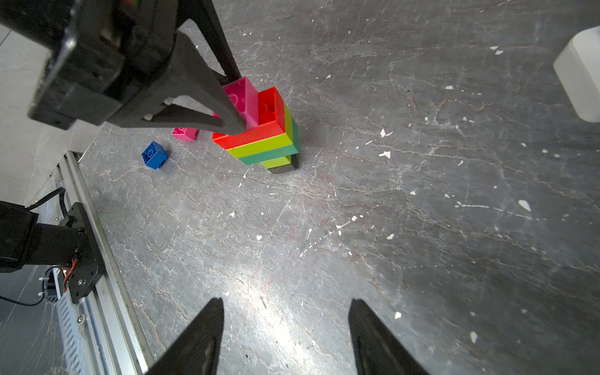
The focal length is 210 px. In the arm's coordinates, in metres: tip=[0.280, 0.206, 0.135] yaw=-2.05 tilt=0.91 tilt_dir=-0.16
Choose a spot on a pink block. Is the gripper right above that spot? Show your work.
Pink block: pixel (186, 134)
Going straight down, the gripper lands at: (340, 293)
Gap right in the image ~ -0.227 m
Gap up in the image ~ 0.215 m
Image right, in the arm's axes = (cos(yaw), sin(yaw)) = (cos(-2.05), sin(-2.05)) = (-0.461, -0.887)
Image up, in the arm's axes = (-sin(yaw), cos(yaw)) = (0.887, -0.461)
Move = gap right * image right + gap up * image up = -0.227 * (-0.461, -0.887) + 0.215 * (0.887, -0.461) = (0.295, 0.102) m
Goal = tip + move = (0.280, 0.206) + (0.295, 0.102) = (0.575, 0.308) m
Length of the move = sqrt(0.295**2 + 0.102**2) = 0.312 m
Lined up (within 0.02 m)? 0.312 >= 0.02, so no
